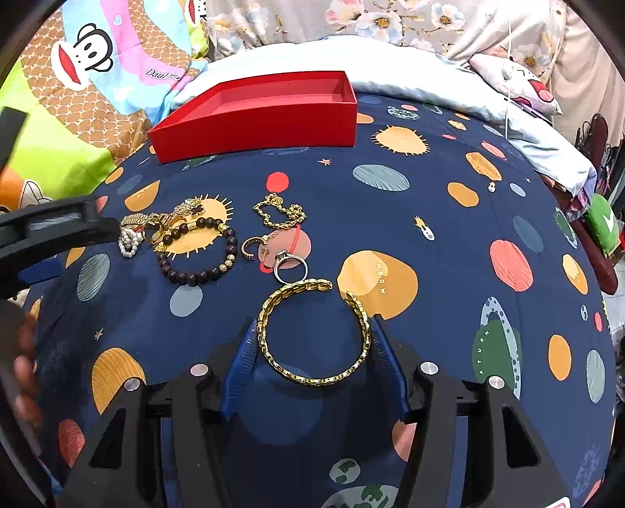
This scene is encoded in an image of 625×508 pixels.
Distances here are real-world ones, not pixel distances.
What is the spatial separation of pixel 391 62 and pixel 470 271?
0.789 metres

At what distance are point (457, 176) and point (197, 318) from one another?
0.848 feet

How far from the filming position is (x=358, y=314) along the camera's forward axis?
128 millimetres

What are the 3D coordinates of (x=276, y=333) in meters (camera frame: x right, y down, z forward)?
(-0.020, 0.037, 0.124)

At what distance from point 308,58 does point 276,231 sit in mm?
722

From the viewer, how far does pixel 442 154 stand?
0.230 m

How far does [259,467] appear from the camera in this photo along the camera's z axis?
0.270ft

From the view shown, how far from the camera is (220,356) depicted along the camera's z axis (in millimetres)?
82

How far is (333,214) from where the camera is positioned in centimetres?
17.2

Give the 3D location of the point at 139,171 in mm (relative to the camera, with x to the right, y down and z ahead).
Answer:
(-237, -125, 248)

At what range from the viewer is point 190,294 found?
0.139m

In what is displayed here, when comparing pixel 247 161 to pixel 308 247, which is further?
pixel 247 161

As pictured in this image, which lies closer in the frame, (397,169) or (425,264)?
(425,264)

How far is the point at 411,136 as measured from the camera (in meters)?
0.253

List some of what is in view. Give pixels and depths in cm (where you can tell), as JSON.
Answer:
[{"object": "gold chain", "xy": [279, 213]}, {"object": "silver ring", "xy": [291, 265]}, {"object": "gold watch band", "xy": [137, 220]}, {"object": "empty red box", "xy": [258, 113], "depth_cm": 20.0}, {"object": "cloth", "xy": [449, 242], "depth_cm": 15.4}, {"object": "pale blue pillow", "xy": [430, 78], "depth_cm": 43.4}]

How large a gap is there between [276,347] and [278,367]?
0.011m

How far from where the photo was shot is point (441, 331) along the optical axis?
0.389 feet
